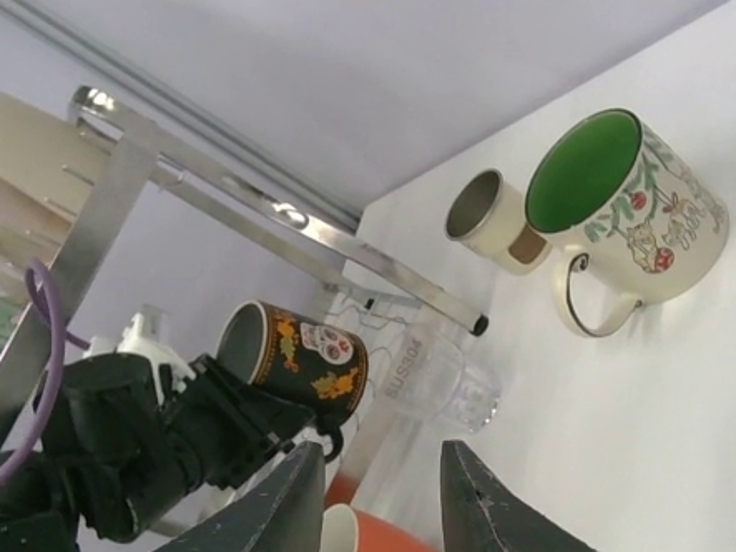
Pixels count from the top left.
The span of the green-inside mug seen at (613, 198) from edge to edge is 143 mm.
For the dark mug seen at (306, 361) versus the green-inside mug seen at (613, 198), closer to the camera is the green-inside mug.
